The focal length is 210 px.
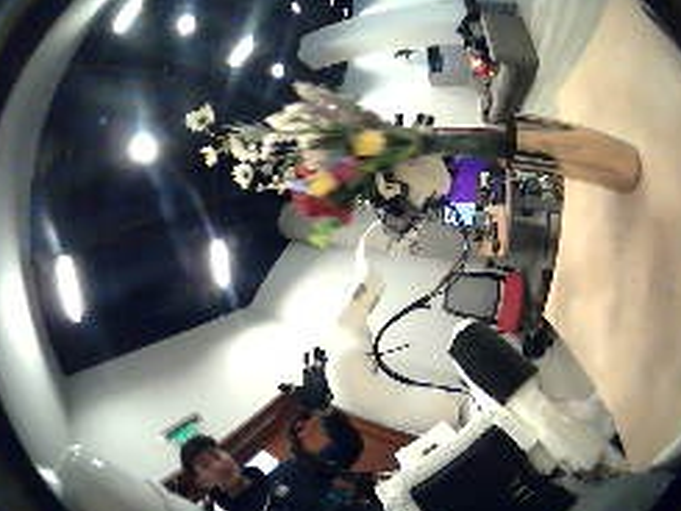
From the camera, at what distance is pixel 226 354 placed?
7.040 ft

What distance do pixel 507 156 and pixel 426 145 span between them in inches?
5.77

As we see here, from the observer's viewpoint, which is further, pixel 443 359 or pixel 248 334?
pixel 248 334

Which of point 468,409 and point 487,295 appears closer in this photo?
point 468,409

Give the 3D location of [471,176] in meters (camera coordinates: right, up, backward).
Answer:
(1.145, 0.709, -1.589)

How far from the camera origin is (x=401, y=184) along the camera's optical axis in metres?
0.352

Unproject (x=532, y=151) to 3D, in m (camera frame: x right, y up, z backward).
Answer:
(0.304, 0.170, -0.232)

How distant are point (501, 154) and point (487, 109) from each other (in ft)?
11.746

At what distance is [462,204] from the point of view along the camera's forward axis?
5.979ft

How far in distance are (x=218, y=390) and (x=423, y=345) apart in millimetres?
2015

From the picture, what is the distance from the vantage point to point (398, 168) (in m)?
0.345

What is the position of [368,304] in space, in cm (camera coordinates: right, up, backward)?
(7.1, -12.7, -53.8)

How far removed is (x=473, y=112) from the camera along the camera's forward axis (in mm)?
2880

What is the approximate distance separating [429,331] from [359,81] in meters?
5.137

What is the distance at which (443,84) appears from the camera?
2953mm

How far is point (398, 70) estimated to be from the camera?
135.34 inches

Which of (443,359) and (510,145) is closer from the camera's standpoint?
(510,145)

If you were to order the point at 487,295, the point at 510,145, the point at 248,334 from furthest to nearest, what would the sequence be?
1. the point at 248,334
2. the point at 487,295
3. the point at 510,145

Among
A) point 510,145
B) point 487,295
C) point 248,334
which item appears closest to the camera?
point 510,145

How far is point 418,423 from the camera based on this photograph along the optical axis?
1.070 ft

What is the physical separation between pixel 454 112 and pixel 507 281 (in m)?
3.365

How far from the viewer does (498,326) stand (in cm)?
142.0

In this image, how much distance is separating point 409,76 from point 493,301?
4479 millimetres
